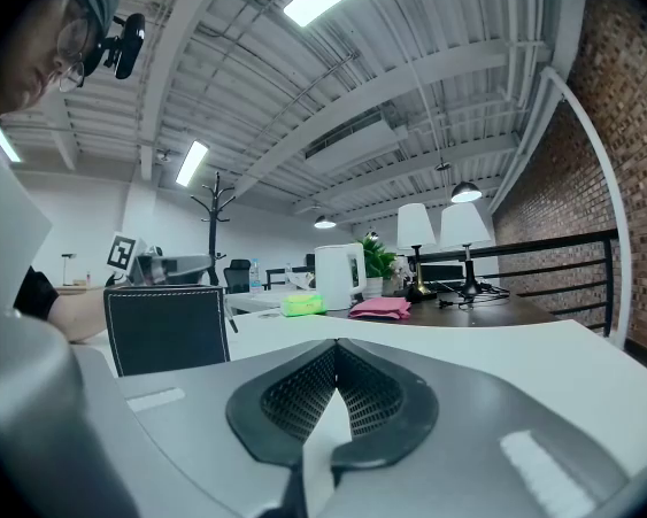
Let me know the depth of the spot at (393, 323). A rough figure will do.
~0.4 m

Estimate the real-world distance between the spot at (285, 115) and the spot at (378, 97). A rough figure will do.
~1.4 m

What distance separates the spot at (262, 190) from the camera? A rough figure will do.
~4.3 m

